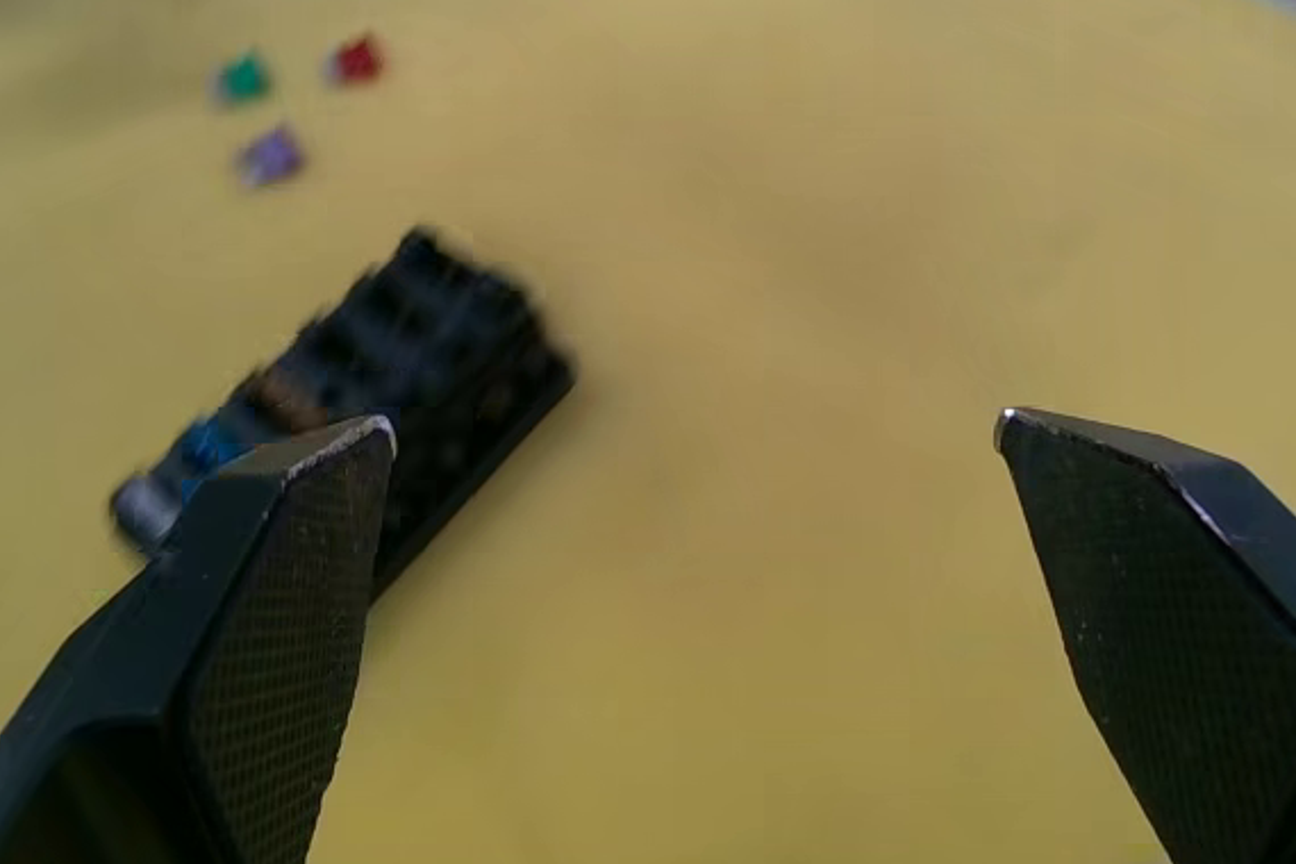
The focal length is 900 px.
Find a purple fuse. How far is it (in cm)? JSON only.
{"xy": [271, 160], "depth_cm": 26.7}
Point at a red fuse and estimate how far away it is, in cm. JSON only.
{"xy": [358, 62], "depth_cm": 29.3}
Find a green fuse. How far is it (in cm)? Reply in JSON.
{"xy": [242, 80], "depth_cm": 28.8}
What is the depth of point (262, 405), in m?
0.184
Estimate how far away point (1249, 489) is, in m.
0.070
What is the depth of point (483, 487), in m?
0.206
